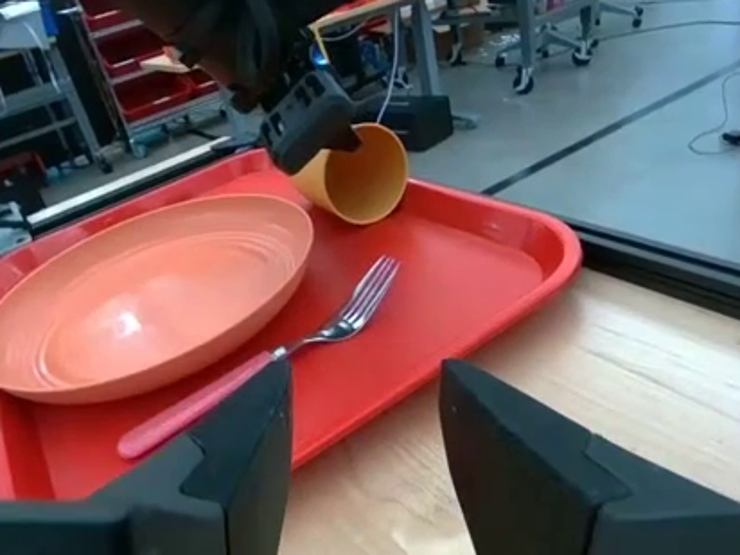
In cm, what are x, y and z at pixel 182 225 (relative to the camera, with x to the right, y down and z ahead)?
(-17.0, -4.7, 51.1)

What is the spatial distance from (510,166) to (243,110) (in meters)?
2.450

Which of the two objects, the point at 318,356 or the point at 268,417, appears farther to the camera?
the point at 318,356

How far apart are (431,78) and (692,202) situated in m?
1.674

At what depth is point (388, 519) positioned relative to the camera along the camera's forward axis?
0.787 ft

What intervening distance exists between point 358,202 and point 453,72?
4.110 m

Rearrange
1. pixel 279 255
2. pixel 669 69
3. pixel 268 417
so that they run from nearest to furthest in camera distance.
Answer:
pixel 268 417 → pixel 279 255 → pixel 669 69

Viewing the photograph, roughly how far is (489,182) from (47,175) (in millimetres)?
2826

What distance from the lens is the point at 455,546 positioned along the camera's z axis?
22.5cm

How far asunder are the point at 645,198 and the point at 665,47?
6.715 feet

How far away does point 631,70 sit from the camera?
136.71 inches

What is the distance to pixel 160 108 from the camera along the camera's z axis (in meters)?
3.997

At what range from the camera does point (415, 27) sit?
322.2 centimetres

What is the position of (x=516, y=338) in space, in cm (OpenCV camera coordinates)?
(7.8, 3.3, 32.4)

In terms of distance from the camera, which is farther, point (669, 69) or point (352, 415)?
point (669, 69)

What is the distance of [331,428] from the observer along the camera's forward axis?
26.2cm

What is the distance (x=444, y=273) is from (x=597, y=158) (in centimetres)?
240.7

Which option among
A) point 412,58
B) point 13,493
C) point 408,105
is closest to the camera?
point 13,493

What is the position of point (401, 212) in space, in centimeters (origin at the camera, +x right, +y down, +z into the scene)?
(2.4, -5.3, 48.4)

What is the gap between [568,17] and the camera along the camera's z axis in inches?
144.39

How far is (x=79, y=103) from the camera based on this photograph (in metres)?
3.577

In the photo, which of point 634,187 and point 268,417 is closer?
point 268,417

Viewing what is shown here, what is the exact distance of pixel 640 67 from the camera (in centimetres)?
349.4
